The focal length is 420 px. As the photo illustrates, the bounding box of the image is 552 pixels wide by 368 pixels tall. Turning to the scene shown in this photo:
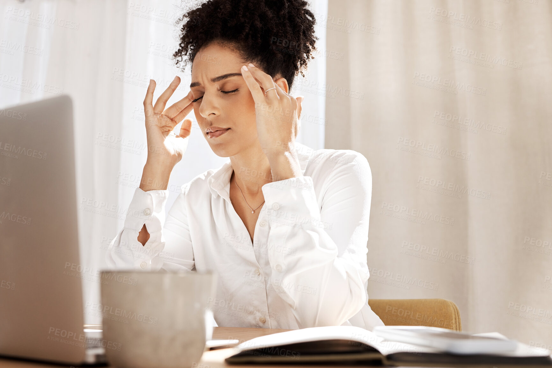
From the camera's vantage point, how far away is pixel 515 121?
2018 millimetres

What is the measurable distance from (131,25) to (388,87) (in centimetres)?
170

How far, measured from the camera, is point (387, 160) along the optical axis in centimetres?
219

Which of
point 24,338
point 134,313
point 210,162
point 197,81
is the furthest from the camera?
point 210,162

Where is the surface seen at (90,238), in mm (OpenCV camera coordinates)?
(-1169, 342, 2668)

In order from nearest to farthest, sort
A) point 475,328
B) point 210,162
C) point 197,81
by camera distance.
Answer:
point 197,81 < point 475,328 < point 210,162

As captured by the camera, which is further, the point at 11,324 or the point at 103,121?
the point at 103,121

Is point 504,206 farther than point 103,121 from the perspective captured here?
No

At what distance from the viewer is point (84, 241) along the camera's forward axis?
271 centimetres

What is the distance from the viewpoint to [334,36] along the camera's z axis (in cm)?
234

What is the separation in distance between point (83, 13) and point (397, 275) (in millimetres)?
2595

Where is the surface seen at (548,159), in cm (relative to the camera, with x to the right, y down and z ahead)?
(125, -11, 195)

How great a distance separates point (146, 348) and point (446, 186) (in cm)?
200

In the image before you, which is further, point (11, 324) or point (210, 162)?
point (210, 162)

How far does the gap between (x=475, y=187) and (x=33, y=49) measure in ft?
9.47

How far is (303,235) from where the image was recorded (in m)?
0.90

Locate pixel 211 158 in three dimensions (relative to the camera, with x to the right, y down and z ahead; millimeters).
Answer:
(-373, -149, 2457)

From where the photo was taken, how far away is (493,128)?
2051mm

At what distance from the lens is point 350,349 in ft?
1.34

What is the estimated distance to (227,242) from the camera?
50.3 inches

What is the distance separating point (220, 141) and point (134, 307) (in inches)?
37.6

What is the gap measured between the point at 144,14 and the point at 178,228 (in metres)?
1.92

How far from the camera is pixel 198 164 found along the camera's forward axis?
2457 millimetres
